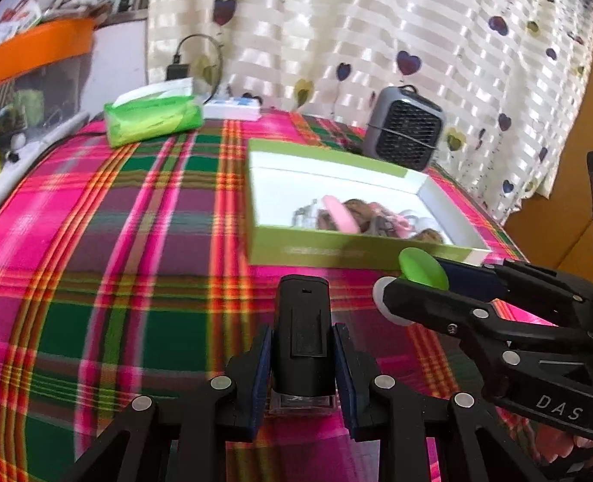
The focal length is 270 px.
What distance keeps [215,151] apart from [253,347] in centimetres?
26.4

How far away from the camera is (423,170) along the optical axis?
37.9cm

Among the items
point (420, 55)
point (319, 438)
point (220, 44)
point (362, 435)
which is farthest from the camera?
point (420, 55)

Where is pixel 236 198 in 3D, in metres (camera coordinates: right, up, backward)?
(-0.054, 0.039, -0.234)

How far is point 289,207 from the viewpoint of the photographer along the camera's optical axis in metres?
0.240

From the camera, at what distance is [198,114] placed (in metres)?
0.315

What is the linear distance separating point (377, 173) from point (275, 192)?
13.9 centimetres

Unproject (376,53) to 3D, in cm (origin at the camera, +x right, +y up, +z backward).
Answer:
(17.2, 42.1, -46.4)

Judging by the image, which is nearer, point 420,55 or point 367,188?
point 367,188

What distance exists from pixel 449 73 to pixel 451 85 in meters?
0.034

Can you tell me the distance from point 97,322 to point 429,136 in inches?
17.37

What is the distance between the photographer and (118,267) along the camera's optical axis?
0.490 ft

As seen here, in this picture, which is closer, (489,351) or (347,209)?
(489,351)

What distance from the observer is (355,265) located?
19.6cm

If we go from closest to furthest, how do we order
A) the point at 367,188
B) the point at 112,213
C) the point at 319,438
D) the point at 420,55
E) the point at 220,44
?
the point at 319,438 < the point at 112,213 < the point at 367,188 < the point at 220,44 < the point at 420,55

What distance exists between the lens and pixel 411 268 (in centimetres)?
12.4

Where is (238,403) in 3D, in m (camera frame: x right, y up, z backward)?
(-0.018, -0.048, -0.067)

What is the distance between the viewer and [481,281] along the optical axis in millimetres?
119

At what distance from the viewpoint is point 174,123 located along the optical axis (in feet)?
0.974

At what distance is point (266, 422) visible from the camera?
0.105 m

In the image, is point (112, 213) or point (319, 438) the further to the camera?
point (112, 213)

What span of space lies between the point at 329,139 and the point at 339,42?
0.761ft

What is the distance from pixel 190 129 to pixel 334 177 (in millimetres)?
207
